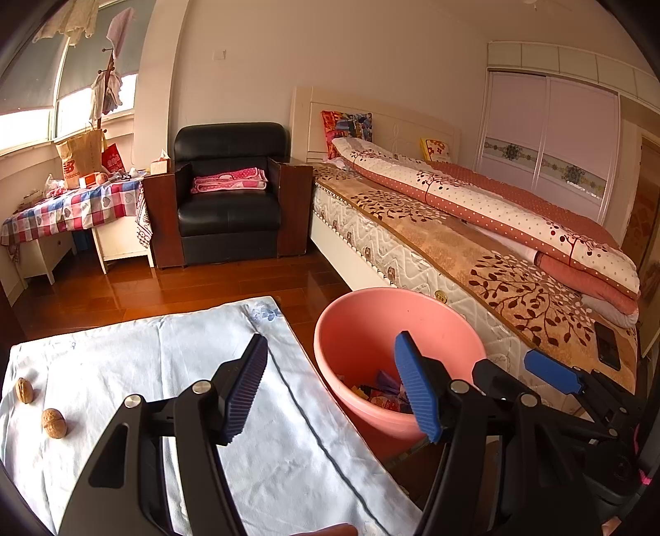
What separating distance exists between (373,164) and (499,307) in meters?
1.045

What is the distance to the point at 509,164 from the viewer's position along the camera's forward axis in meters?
2.181

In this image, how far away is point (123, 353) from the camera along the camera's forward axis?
23.2 cm

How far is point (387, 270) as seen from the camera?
83.6cm

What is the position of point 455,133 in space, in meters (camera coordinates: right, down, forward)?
(1.312, -1.461, 2.156)

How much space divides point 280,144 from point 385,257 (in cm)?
128.4

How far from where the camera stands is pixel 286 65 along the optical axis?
1.434m

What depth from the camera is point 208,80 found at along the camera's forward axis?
1288mm

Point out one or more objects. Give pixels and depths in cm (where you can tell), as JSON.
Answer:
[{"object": "pale blue cloth", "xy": [173, 363], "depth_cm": 25.1}, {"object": "dark phone", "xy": [606, 345]}, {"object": "black leather armchair", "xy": [229, 193], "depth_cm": 128.1}, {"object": "brown paper bag", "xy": [80, 158]}]

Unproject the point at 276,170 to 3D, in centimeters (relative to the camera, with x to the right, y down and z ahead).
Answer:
(-29.1, -54.6, 127.2)

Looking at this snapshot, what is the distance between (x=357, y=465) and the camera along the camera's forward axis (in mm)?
177

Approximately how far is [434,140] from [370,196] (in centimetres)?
160.1

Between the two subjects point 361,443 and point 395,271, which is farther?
point 395,271

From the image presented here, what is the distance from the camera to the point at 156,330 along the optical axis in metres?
0.272

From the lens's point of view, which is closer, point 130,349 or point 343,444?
point 343,444

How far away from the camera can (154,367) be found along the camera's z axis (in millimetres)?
237

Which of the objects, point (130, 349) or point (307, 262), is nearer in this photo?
point (130, 349)

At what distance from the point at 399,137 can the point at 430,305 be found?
201.8cm
